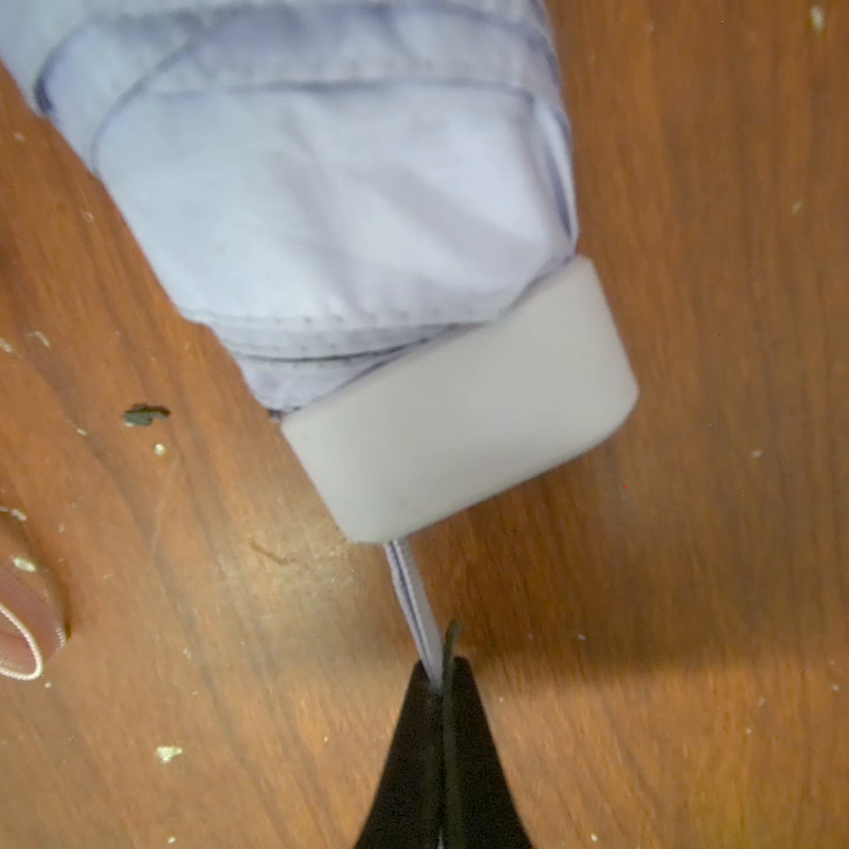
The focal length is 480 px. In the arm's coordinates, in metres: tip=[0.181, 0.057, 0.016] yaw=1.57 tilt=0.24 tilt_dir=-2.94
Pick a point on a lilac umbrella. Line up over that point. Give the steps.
Lilac umbrella: pixel (334, 204)
Going straight down, the gripper lands at: (455, 655)
Error right in the image ≈ -0.014 m
Error up in the image ≈ 0.081 m
Image right, in the arm's axes = (cos(yaw), sin(yaw)) = (cos(1.57), sin(1.57)) = (0.001, 1.000)
Image up, in the arm's axes = (-sin(yaw), cos(yaw)) = (-1.000, 0.001)
Move = error right · image right + error up · image up = -0.014 · (0.001, 1.000) + 0.081 · (-1.000, 0.001) = (-0.081, -0.014) m
Goal = tip + move = (0.181, 0.057) + (-0.081, -0.014) = (0.100, 0.043) m
Length of the move = √((-0.081)² + (-0.014)²) = 0.082 m
Lined up before the move (within 0.02 m)? 0.082 ≥ 0.02, so no
